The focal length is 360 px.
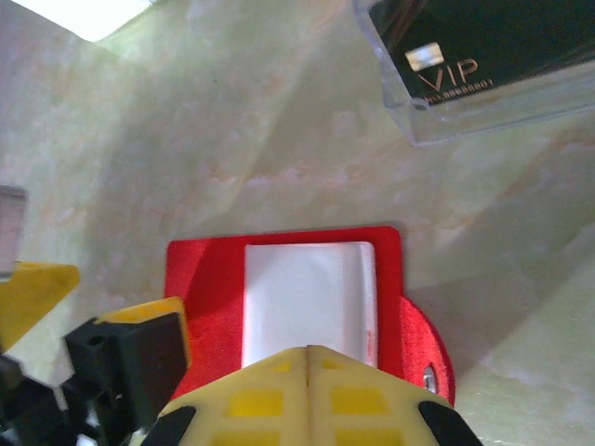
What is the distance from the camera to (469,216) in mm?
140

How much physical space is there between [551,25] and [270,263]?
0.14 meters

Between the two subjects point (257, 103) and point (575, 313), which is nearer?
point (575, 313)

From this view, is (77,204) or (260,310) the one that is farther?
(77,204)

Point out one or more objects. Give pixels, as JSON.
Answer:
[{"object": "clear sleeve", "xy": [462, 61]}]

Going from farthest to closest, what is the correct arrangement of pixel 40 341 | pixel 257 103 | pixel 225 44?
pixel 40 341 → pixel 225 44 → pixel 257 103

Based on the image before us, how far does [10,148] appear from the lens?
446 millimetres

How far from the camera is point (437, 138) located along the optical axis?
150 millimetres

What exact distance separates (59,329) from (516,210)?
1.194 feet

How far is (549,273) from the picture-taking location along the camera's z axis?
123mm

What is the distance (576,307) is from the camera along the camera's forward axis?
0.387ft

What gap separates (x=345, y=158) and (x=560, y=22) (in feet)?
0.30

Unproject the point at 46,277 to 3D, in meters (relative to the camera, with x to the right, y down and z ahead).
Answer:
(-0.169, 0.036, 0.239)

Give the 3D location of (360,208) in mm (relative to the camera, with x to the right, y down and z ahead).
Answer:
(28, -7, 167)

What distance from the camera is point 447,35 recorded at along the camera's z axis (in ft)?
0.39

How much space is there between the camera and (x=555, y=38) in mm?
114

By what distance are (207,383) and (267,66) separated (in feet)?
0.61

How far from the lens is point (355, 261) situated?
0.16 m
